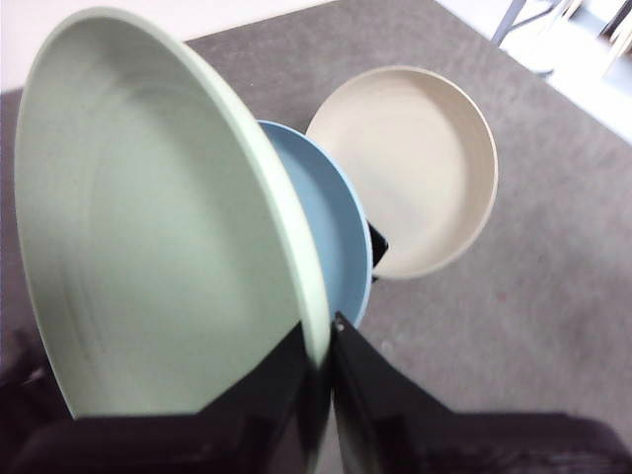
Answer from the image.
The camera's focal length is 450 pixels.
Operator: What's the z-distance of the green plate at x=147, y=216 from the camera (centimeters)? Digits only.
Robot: 17.8
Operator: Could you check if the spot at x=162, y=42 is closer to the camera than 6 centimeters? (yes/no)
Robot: No.
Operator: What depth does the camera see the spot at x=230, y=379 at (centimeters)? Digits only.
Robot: 16.7
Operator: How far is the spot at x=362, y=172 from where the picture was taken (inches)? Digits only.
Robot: 18.1
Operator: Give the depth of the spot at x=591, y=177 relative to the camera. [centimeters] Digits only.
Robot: 65.8
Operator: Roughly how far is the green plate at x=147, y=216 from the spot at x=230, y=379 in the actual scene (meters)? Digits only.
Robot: 0.072
